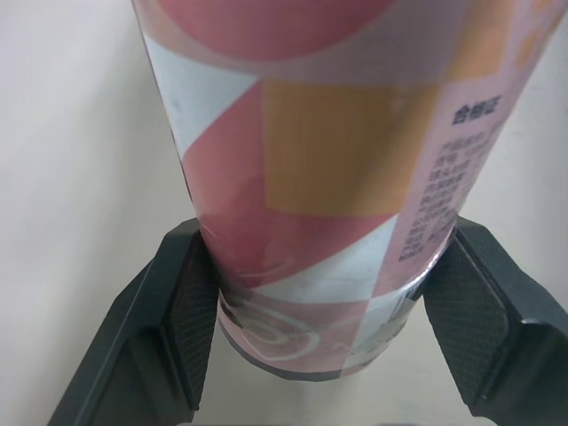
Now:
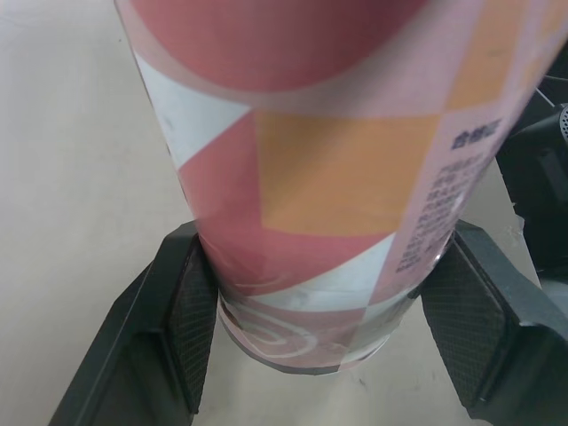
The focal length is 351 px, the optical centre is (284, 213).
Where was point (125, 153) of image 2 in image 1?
hidden
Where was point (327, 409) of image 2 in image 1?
hidden
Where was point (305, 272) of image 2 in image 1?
moved
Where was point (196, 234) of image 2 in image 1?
on the gripper
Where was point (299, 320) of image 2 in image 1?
moved
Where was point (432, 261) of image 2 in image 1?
on the gripper
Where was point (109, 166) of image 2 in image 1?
hidden
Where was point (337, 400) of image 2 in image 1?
hidden
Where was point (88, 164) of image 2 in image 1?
hidden
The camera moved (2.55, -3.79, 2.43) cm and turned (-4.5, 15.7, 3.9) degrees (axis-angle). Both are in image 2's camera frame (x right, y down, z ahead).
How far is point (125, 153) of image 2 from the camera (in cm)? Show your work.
Same point in image 1: hidden, so can't triangulate
Depth by eye ≈ 15.1 cm
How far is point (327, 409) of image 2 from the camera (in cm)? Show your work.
Same point in image 1: hidden, so can't triangulate
Depth by eye ≈ 10.6 cm
